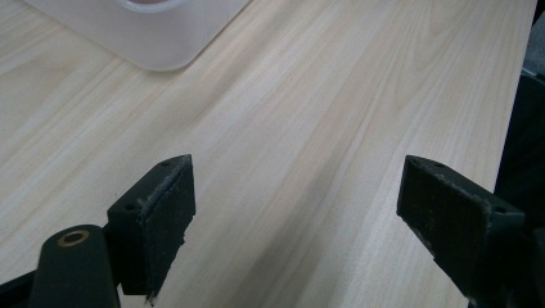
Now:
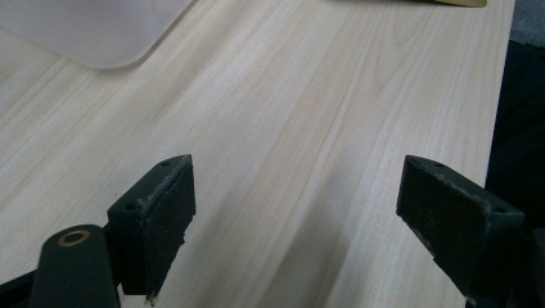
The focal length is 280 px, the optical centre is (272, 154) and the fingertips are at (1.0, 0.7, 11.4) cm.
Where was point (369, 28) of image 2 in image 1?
[392, 52]
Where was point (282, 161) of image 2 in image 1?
[307, 166]
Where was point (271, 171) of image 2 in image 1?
[297, 175]
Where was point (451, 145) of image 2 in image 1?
[462, 165]
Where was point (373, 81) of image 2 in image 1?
[393, 101]
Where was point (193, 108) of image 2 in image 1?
[231, 112]
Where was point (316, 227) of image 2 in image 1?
[334, 231]
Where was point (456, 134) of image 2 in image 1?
[467, 155]
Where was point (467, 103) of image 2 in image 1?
[478, 127]
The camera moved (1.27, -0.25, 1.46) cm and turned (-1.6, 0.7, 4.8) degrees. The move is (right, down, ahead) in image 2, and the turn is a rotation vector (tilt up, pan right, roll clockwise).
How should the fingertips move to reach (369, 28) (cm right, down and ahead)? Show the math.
In image 1: (392, 52)
Lens distortion: small
Without the rotation = (392, 52) rotated by (1.6, -0.7, -4.8) degrees = (380, 34)
Shift in x = 380 - 369 = 11 px
Pixels from centre = 380 - 272 = 108 px
Depth = (focal length * move right - pixels from centre * move ahead) / shift = (280 * 1.27 - 108 * 1.46) / 11 = (355.6 - 157.68) / 11 = 197.92 / 11 = 18.0 cm
Right of the camera = (x - centre x) * depth / focal length = (369 - 272) * 18.0 / 280 = 6.2 cm
Down from the camera = (y - centre y) * depth / focal length = (28 - 154) * 18.0 / 280 = -8.1 cm
Offset = (right, down, depth) - fingertips = (6.2, -8.1, 18.0) - (1.0, 0.7, 11.4) = (5.2, -8.8, 6.6) cm
Between the fingers? no
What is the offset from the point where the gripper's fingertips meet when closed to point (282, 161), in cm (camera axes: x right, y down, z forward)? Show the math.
In image 1: (307, 166)
Lens distortion: small
Without the rotation = (307, 166) rotated by (1.6, -0.7, -4.8) degrees = (304, 155)
Shift in x = 304 - 282 = 22 px
Pixels from centre = 304 - 272 = 32 px
Depth = (focal length * move right - pixels from centre * move ahead) / shift = (280 * 1.27 - 32 * 1.46) / 22 = (355.6 - 46.72) / 22 = 308.88 / 22 = 14.0 cm
Right of the camera = (x - centre x) * depth / focal length = (282 - 272) * 14.0 / 280 = 0.5 cm
Down from the camera = (y - centre y) * depth / focal length = (161 - 154) * 14.0 / 280 = 0.3 cm
Offset = (right, down, depth) - fingertips = (0.5, 0.3, 14.0) - (1.0, 0.7, 11.4) = (-0.5, -0.4, 2.6) cm
Between the fingers? no
